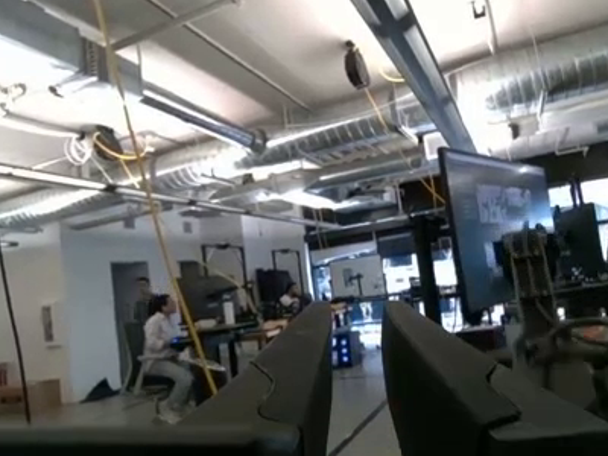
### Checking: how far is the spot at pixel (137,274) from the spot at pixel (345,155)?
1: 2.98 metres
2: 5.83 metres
1

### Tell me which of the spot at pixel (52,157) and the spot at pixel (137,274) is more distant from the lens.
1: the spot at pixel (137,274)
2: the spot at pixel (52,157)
1

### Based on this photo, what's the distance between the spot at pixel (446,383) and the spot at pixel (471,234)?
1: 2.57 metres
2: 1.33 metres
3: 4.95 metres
2

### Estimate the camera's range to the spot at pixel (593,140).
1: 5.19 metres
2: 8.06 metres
1

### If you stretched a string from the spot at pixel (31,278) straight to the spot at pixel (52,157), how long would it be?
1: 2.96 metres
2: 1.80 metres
2

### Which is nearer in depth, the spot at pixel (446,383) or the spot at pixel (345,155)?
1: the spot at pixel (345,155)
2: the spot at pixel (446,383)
2

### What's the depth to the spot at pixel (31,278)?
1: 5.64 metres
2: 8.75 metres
1

